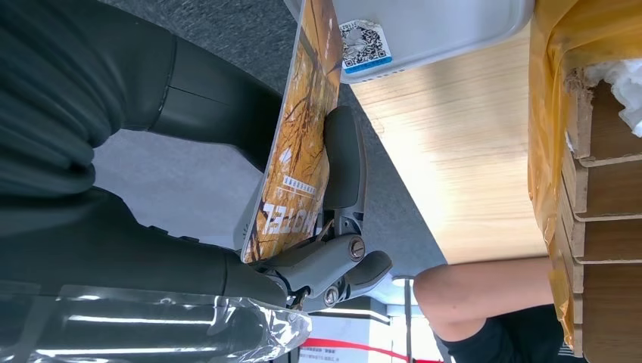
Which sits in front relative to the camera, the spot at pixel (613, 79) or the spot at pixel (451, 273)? The spot at pixel (613, 79).
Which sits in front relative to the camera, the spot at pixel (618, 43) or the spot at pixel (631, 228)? The spot at pixel (618, 43).
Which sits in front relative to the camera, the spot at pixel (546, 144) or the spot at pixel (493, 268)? The spot at pixel (546, 144).
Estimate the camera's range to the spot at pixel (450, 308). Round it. 50 centimeters.
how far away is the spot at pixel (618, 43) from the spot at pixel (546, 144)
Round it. 6 centimeters.
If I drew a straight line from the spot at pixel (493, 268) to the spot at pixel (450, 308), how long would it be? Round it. 9 centimeters.
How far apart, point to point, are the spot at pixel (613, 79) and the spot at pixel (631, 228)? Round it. 7 centimeters.
